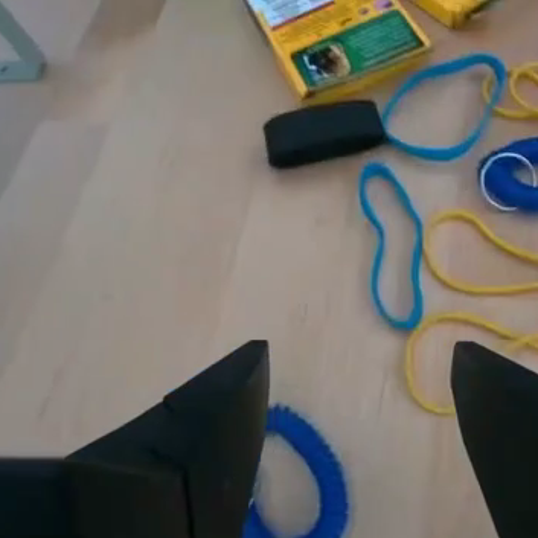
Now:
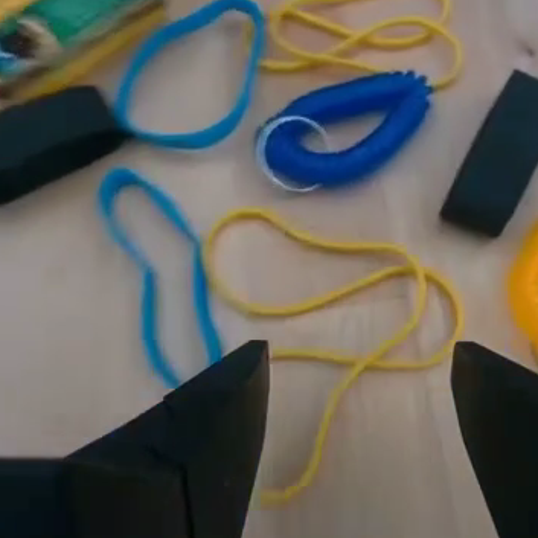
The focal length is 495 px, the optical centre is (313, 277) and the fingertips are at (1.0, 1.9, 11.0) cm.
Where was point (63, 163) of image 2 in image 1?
[338, 150]
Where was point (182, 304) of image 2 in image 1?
[399, 264]
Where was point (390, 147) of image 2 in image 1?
out of view
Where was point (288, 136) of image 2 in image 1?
[505, 167]
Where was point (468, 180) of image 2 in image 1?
out of view
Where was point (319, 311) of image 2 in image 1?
[497, 297]
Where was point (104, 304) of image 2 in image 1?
[347, 251]
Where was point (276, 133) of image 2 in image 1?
[496, 163]
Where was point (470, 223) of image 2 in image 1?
out of view
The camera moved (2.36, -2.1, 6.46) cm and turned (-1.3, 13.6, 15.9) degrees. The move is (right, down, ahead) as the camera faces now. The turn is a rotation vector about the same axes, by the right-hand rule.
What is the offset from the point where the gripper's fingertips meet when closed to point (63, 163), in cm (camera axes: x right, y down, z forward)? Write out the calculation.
In image 1: (338, 150)
Lens distortion: small
Without the rotation = (338, 150) rotated by (1.3, -13.6, -15.9) degrees = (182, 149)
Parallax in x = 182 - 63 = 119 px
Pixels from centre = 182 - 313 = -131 px
Depth = (focal length * move right - pixels from centre * move ahead) / parallax = (495 * 2.36 - (-131) * 6.46) / 119 = (1168.2 - (-846.26)) / 119 = 2014.46 / 119 = 16.9 cm
Right of the camera = (x - centre x) * depth / focal length = (63 - 313) * 16.9 / 495 = -8.5 cm
Down from the camera = (y - centre y) * depth / focal length = (163 - 277) * 16.9 / 495 = -3.9 cm
From the fingertips = (right, down, depth) - fingertips = (-8.5, -3.9, 16.9) - (1.0, 1.9, 11.0) = (-9.5, -5.8, 5.9) cm
Between the fingers? no
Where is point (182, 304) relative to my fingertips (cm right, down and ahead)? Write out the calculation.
In image 1: (399, 264)
Lens distortion: small
Without the rotation = (399, 264) rotated by (1.3, -13.6, -15.9) degrees = (274, 246)
Parallax in x = 274 - 182 = 92 px
Pixels from centre = 274 - 313 = -39 px
Depth = (focal length * move right - pixels from centre * move ahead) / parallax = (495 * 2.36 - (-39) * 6.46) / 92 = (1168.2 - (-251.94)) / 92 = 1420.14 / 92 = 15.4 cm
Right of the camera = (x - centre x) * depth / focal length = (182 - 313) * 15.4 / 495 = -4.1 cm
Down from the camera = (y - centre y) * depth / focal length = (304 - 277) * 15.4 / 495 = 0.8 cm
From the fingertips = (right, down, depth) - fingertips = (-4.1, 0.8, 15.4) - (1.0, 1.9, 11.0) = (-5.1, -1.1, 4.4) cm
Between the fingers? no
